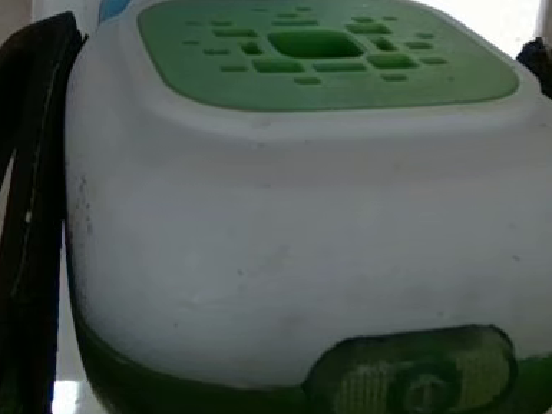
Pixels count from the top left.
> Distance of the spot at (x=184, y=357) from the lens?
0.075 m.
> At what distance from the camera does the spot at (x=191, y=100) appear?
0.082 m or so.
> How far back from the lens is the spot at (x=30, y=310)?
It's roughly 0.083 m from the lens.
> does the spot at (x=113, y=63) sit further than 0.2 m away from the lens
No
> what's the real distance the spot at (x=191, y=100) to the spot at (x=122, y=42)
About 0.017 m.
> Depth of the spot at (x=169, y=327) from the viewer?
That's 0.075 m.
